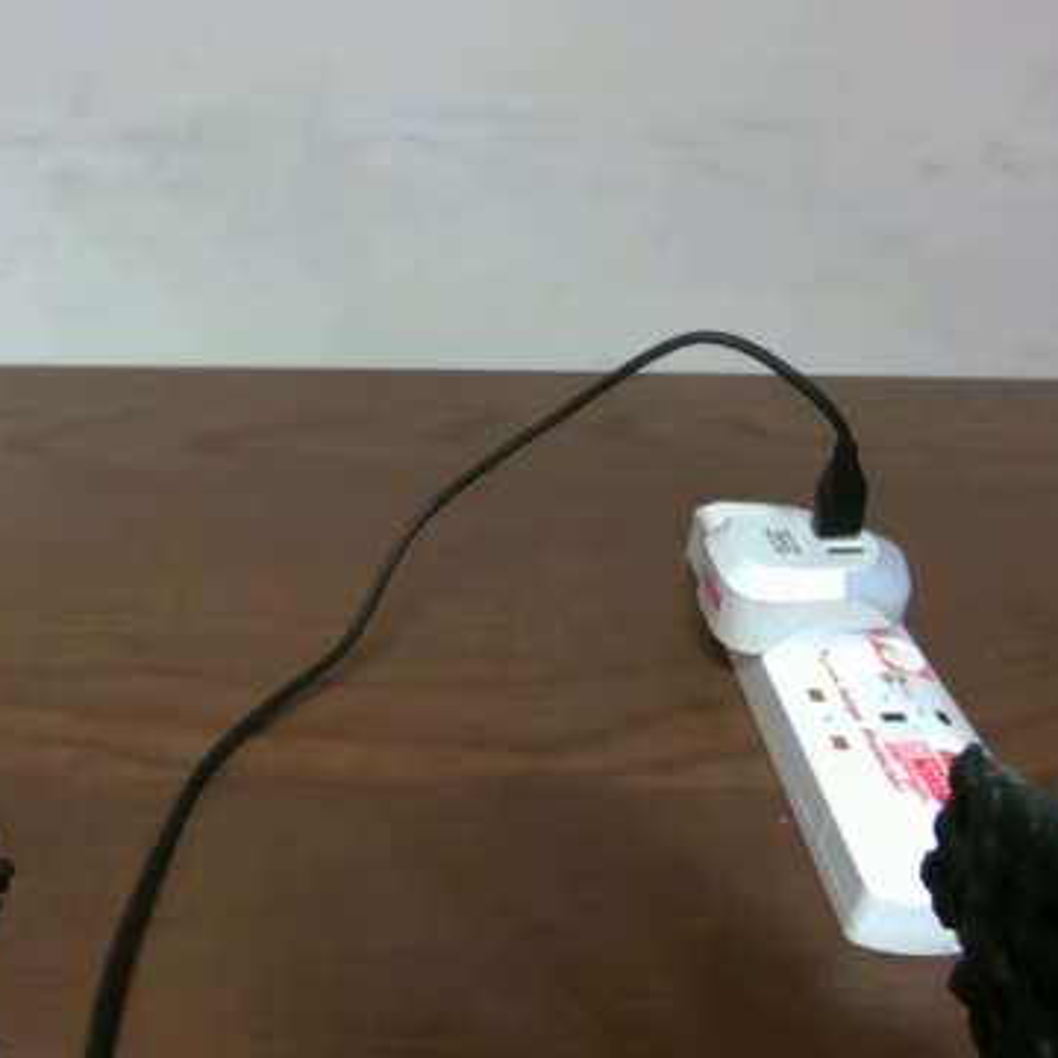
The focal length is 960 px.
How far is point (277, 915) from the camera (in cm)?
27.7
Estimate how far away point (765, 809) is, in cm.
31.1
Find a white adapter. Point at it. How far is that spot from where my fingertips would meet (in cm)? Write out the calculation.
Where the fingertips would meet: pixel (426, 875), depth ≈ 9.5 cm
White adapter: pixel (865, 730), depth ≈ 30.6 cm
Ahead = object depth - fingertip depth = 30.6 - 9.5 = 21.1 cm
Right of the fingertips ≈ 14.1 cm
Down from the fingertips ≈ 3.1 cm
Straight-line distance = √(ahead² + right² + down²) = √(21.1² + 14.1² + 3.1²) = 25.6 cm
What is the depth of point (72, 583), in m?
0.415
